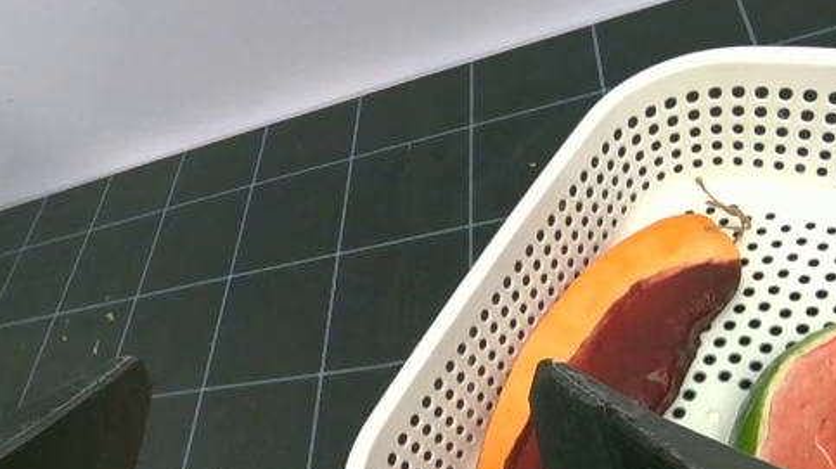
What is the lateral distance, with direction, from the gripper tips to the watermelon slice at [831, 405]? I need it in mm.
216 millimeters to the right.

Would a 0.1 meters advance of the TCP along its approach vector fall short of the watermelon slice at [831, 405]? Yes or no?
No.

